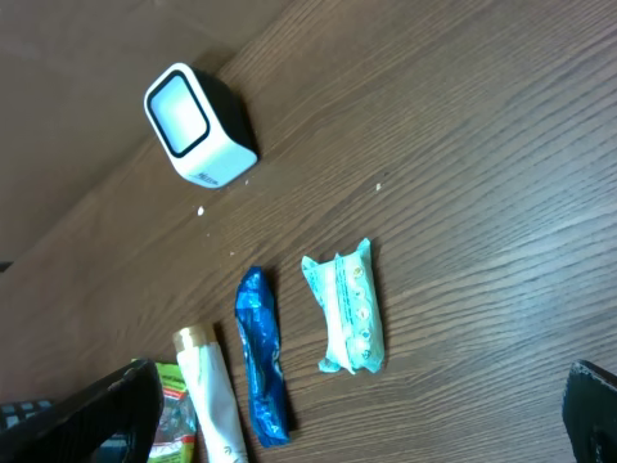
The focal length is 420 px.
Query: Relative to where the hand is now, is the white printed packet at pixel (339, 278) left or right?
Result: left
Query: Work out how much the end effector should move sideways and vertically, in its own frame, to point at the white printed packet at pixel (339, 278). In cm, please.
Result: 2.0 centimeters left and 12.9 centimeters down
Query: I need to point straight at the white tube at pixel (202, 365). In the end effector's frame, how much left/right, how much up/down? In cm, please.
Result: 18.2 centimeters left and 26.6 centimeters down
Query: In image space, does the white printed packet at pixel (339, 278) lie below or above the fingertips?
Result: above
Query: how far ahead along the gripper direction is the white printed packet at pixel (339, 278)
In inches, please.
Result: about 10.2 inches
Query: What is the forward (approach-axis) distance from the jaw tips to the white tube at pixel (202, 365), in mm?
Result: about 293 millimeters
